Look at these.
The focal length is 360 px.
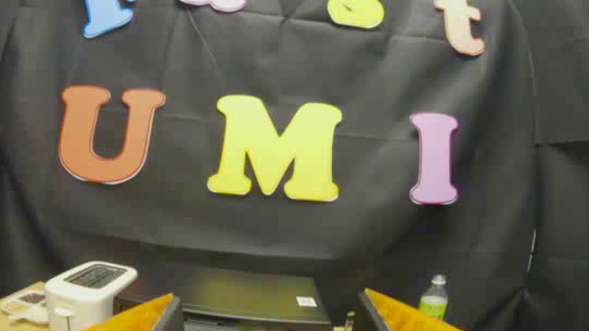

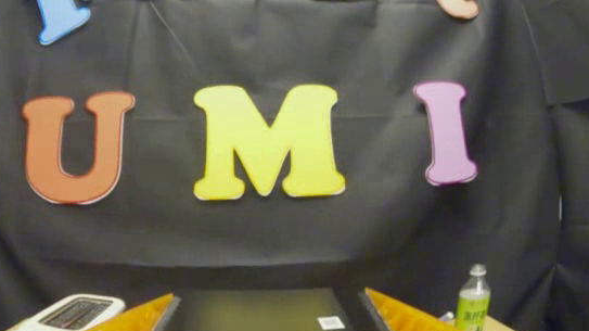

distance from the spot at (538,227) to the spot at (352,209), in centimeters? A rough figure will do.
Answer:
Approximately 58 cm
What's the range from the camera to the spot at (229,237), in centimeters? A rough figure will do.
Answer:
Approximately 72 cm
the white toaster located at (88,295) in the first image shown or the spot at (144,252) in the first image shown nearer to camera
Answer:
The white toaster located at (88,295) in the first image shown
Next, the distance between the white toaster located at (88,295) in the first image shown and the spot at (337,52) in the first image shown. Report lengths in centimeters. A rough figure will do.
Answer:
Approximately 91 cm
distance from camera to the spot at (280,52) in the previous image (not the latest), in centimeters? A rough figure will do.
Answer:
Approximately 95 cm
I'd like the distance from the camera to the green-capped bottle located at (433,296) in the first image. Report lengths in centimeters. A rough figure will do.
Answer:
Approximately 62 cm
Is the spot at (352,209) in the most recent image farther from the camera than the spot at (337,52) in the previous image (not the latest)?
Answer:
No
